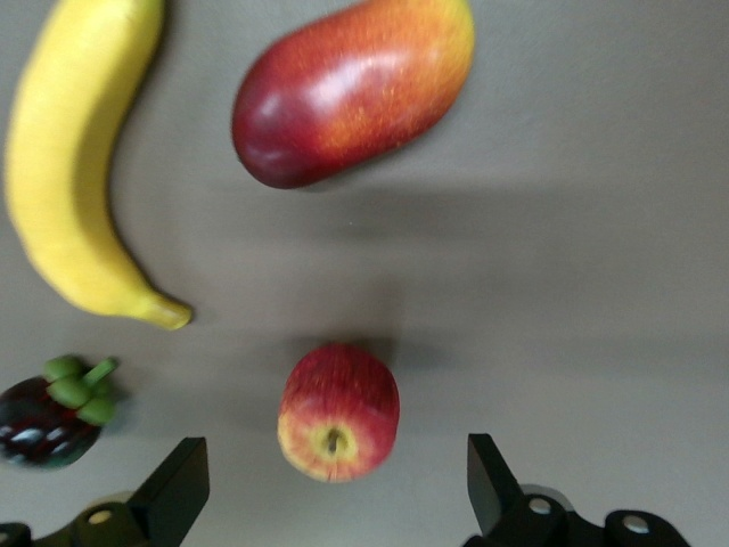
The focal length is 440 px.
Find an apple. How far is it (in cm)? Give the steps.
Position in the image: (338, 413)
Edges: (327, 481), (351, 344)
Apparent size = sqrt((351 - 327)^2 + (481 - 344)^2) = 139 px
Physical size: about 7.8 cm
Distance = focal length * physical size / apparent size = 440 * 7.8 / 139 = 24.7 cm
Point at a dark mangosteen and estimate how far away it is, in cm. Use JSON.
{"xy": [51, 410], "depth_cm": 26.2}
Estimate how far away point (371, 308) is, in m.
0.273
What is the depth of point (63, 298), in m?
0.280
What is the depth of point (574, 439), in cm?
30.4
